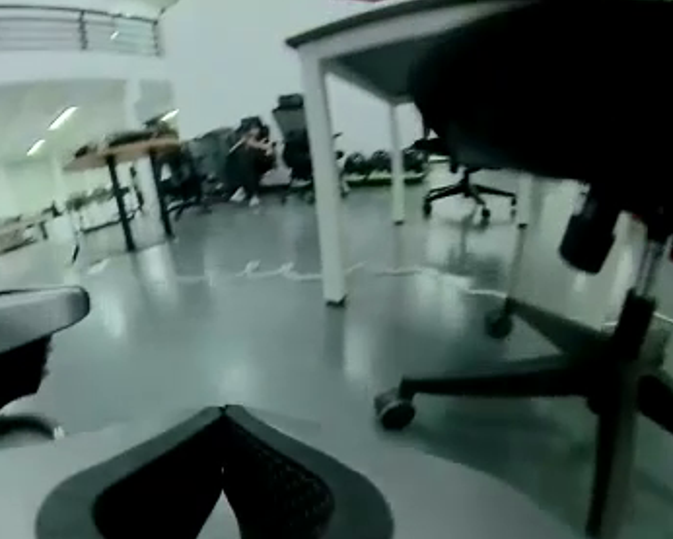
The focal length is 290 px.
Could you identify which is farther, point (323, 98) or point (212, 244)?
point (212, 244)

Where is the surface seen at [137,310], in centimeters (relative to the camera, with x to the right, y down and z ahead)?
(-70.7, 15.6, 89.1)

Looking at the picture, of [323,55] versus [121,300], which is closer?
[323,55]

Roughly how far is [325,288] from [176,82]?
16.213ft

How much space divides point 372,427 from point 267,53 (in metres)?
4.297

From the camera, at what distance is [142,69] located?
346.8cm

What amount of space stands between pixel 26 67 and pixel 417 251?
4.821 metres

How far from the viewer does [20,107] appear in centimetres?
239.7

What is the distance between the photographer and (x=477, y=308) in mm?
835

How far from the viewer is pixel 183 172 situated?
2662 mm

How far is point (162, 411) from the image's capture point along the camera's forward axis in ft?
1.596

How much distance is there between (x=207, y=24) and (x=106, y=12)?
1.729 metres

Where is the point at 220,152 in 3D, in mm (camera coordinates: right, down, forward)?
(-1422, -1547, 3467)

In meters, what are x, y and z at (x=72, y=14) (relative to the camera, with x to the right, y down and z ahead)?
(-3.504, -4.005, 2.344)

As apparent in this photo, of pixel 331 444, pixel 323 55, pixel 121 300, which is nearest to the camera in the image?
pixel 331 444

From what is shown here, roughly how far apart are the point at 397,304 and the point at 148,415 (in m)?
0.699

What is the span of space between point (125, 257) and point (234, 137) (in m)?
2.548

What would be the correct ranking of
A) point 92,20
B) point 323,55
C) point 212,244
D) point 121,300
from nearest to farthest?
point 323,55 → point 121,300 → point 212,244 → point 92,20

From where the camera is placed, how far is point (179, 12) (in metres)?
3.334

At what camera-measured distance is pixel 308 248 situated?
4.699ft

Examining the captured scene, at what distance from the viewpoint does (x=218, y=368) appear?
0.621 metres

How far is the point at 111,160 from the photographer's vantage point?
4.903ft

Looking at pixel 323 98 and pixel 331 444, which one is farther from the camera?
pixel 323 98
